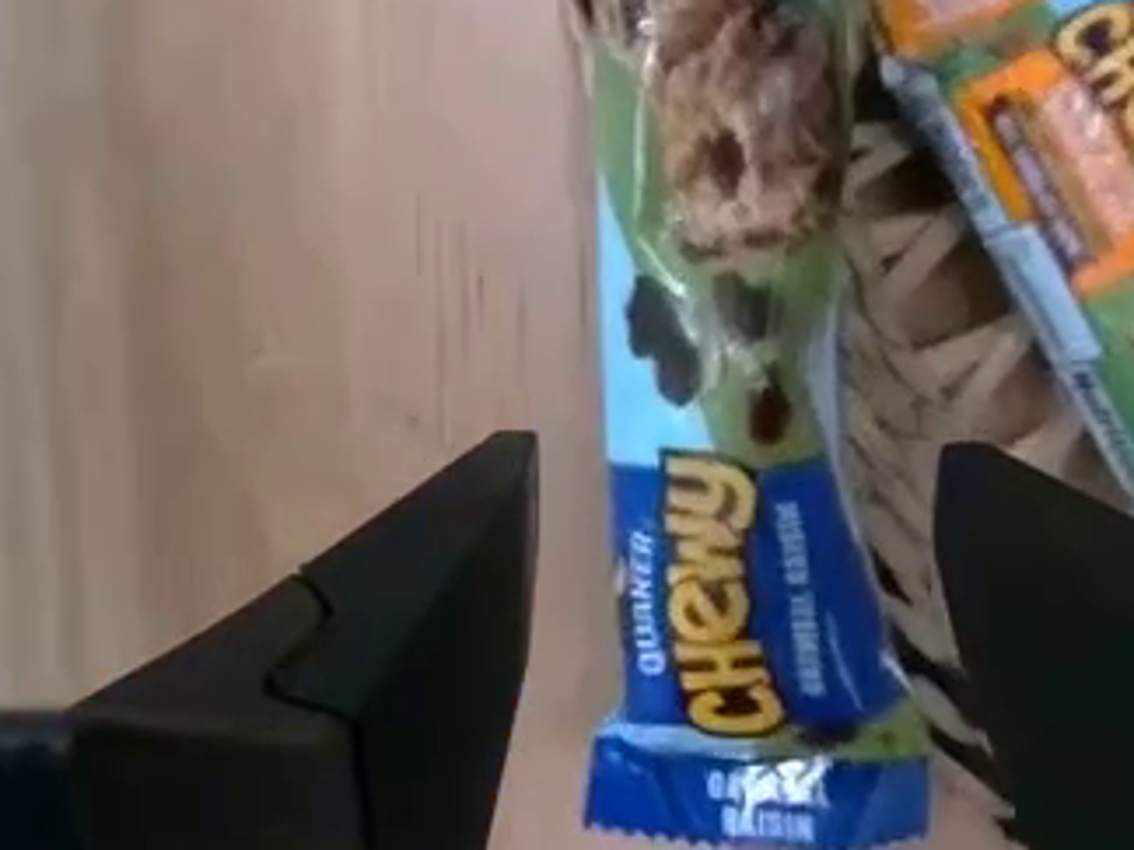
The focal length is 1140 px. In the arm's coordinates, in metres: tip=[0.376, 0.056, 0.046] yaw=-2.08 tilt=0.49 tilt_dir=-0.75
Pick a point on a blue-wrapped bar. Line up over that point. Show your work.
Blue-wrapped bar: pixel (722, 327)
Spot straight below the gripper: (724, 489)
Error right in the image ≈ 0.001 m
Error up in the image ≈ 0.019 m
Image right, in the arm's axes = (cos(yaw), sin(yaw)) = (cos(-2.08), sin(-2.08)) = (-0.487, -0.873)
Image up, in the arm's axes = (-sin(yaw), cos(yaw)) = (0.873, -0.487)
Move = error right × image right + error up × image up = 0.001 × (-0.487, -0.873) + 0.019 × (0.873, -0.487) = (0.016, -0.010) m
Goal = tip + move = (0.376, 0.056) + (0.016, -0.010) = (0.392, 0.046) m
Distance to move = √(0.016² + (-0.010)²) = 0.019 m
Already lined up (within 0.02 m)? 0.019 < 0.02, so yes
